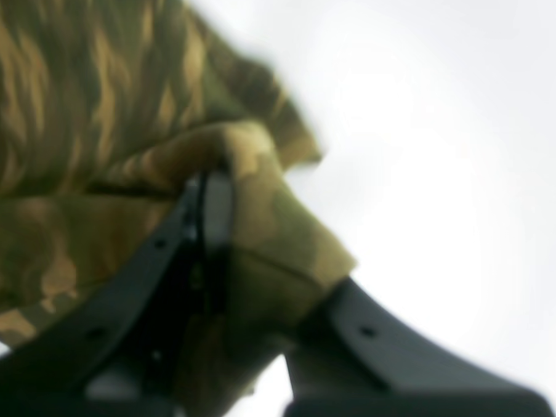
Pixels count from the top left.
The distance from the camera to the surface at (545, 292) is 31.2 centimetres.
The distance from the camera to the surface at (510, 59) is 33.7 centimetres.
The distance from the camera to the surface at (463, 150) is 31.4 centimetres.
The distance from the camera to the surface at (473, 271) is 30.1 centimetres.
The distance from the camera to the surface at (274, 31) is 28.9 centimetres.
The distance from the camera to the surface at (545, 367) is 30.5 centimetres.
